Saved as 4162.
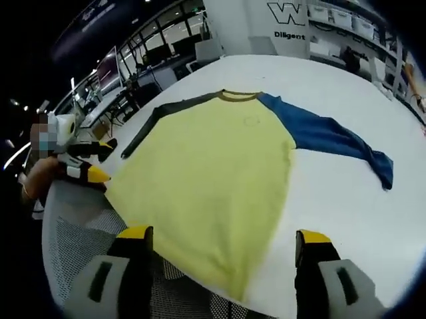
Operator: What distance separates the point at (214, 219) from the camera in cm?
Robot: 18.1
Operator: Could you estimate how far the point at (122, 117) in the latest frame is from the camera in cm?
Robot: 275.4
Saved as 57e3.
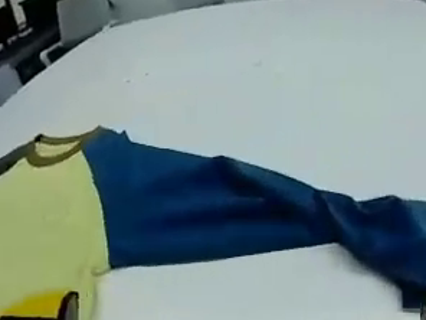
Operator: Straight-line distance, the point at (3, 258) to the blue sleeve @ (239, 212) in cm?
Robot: 24.7
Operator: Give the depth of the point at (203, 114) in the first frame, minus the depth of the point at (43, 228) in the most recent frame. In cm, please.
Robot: 7.7
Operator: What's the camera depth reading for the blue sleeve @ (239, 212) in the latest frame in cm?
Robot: 22.9
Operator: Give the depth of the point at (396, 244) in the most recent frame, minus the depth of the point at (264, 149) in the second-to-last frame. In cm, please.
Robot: -7.5
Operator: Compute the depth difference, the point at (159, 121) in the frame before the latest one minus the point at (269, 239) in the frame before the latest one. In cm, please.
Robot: 23.7
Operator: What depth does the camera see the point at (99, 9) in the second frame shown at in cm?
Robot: 204.8
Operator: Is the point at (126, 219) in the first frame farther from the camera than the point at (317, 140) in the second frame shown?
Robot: No.
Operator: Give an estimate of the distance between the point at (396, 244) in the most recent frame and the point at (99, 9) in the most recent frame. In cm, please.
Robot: 246.8
